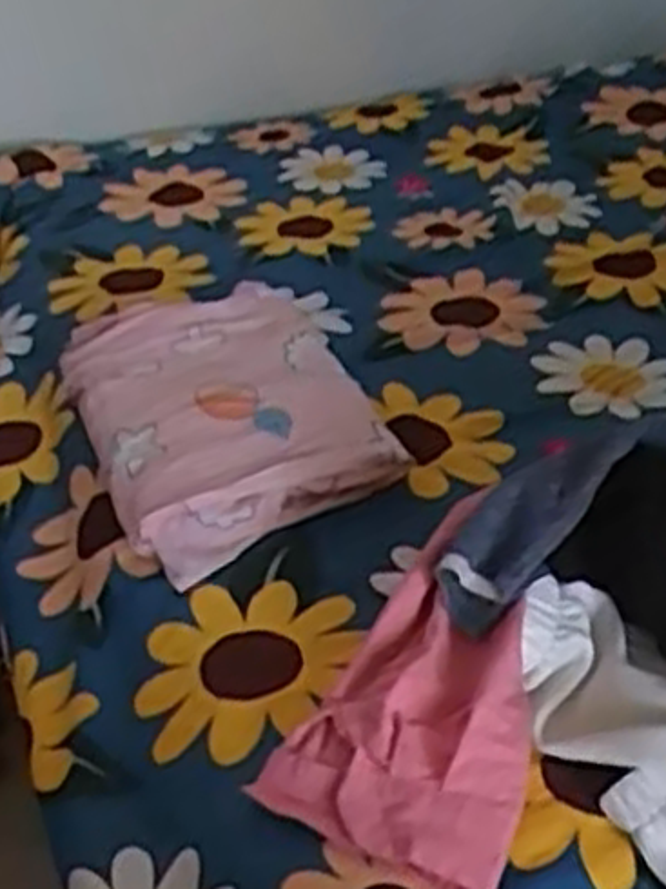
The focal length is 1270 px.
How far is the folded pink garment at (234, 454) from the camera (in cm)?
98.3
